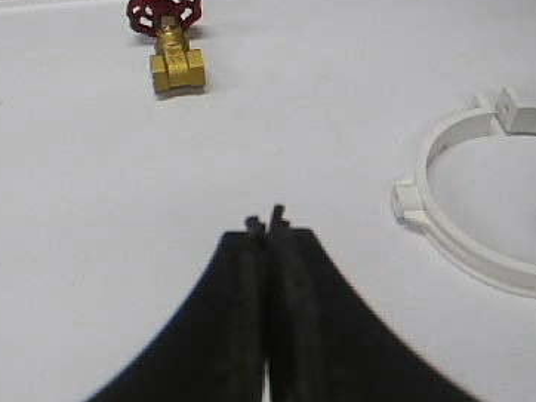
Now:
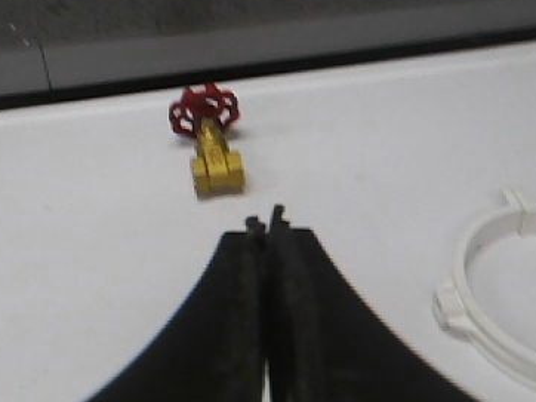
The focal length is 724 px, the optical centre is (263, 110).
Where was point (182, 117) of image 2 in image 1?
[142, 15]
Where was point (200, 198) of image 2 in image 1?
[159, 96]
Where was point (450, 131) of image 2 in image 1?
[418, 34]
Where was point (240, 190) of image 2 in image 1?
[201, 90]
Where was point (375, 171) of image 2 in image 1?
[339, 73]
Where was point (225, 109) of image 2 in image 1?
[187, 7]
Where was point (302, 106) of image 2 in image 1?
[268, 7]
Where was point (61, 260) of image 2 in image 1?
[15, 157]
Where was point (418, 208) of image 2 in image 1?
[381, 110]
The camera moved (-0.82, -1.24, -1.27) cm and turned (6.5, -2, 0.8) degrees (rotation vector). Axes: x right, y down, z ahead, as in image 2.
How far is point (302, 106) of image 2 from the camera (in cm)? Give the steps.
Match in image 1: (268, 7)
Lens distortion: small
Without the rotation = (268, 7) rotated by (-6.5, 2, -0.8) degrees = (292, 90)
Disparity in y = 90 - 106 = -16 px
Pixels from centre = 90 - 110 = -20 px
Depth = (focal length * move down - pixels from centre * move ahead) / disparity = (724 * (-1.24) - (-20) * (-1.27)) / (-16) = (-897.76 - 25.4) / (-16) = -923.16 / (-16) = 57.7 cm
